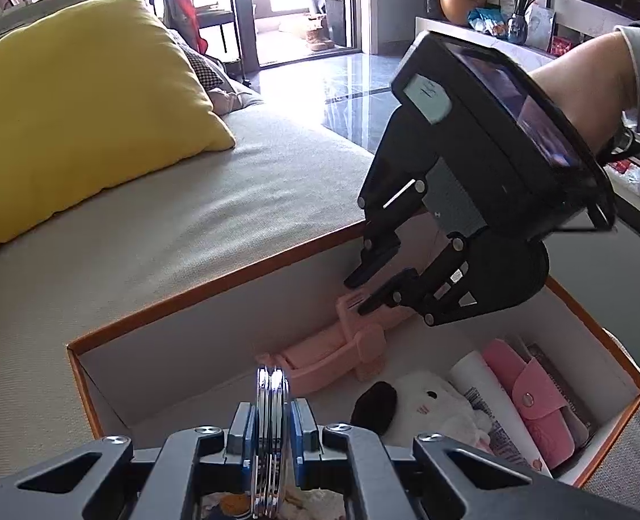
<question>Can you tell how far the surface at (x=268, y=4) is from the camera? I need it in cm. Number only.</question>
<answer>270.6</answer>
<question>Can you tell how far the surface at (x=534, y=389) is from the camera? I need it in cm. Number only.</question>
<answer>23.9</answer>
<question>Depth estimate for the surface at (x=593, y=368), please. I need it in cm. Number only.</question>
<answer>23.8</answer>
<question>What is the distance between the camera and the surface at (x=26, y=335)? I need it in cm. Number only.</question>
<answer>38.2</answer>
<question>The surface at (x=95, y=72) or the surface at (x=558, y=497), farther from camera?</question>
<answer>surface at (x=95, y=72)</answer>
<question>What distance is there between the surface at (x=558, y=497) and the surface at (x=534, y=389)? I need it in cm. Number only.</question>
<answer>20.2</answer>
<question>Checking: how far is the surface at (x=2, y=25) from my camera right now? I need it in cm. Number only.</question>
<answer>65.4</answer>
